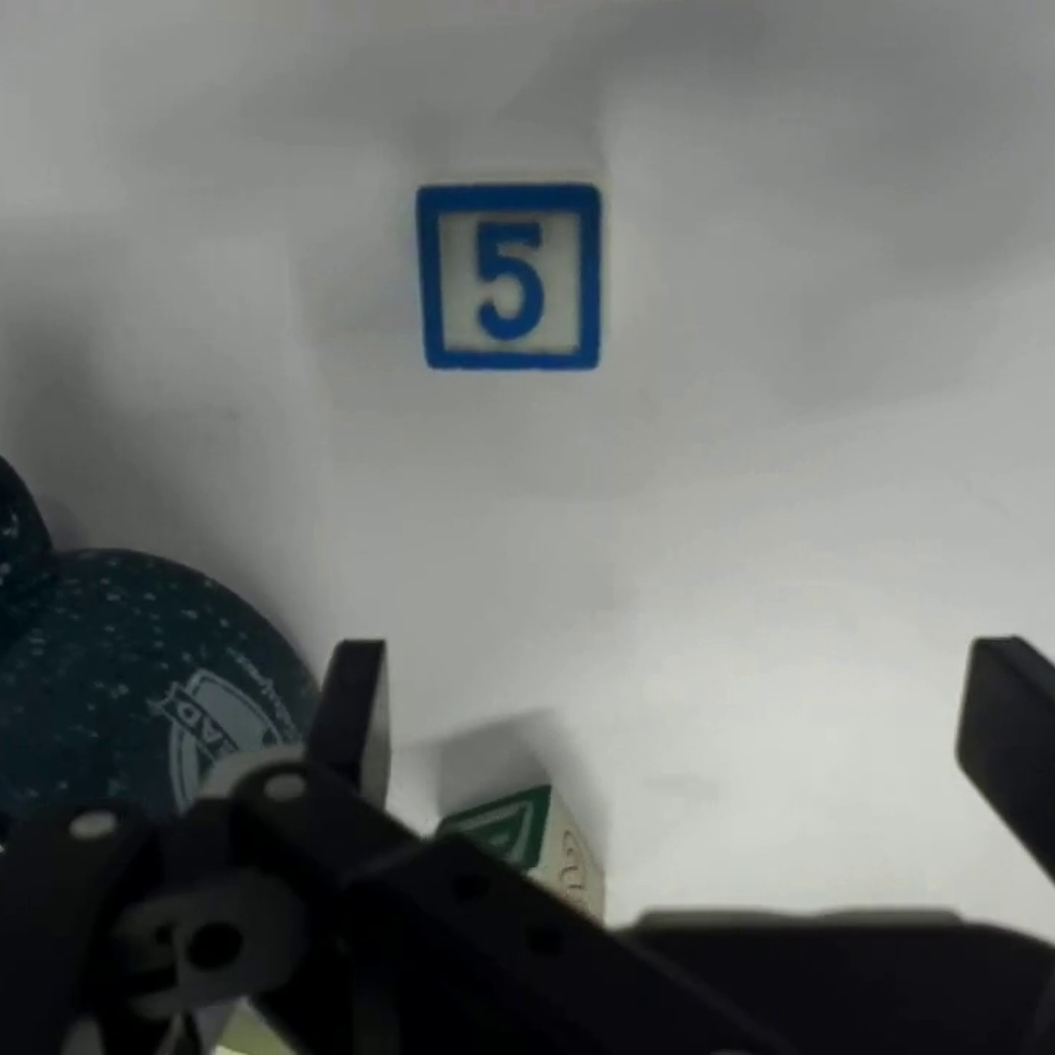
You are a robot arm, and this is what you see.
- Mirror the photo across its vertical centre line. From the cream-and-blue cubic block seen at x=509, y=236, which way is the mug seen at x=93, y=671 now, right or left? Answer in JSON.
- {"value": "right"}
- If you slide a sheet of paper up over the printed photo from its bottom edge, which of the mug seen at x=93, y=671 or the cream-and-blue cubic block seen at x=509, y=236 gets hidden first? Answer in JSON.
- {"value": "the mug"}
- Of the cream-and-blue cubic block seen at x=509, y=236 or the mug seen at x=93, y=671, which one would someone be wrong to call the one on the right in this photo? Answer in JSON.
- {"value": "the mug"}
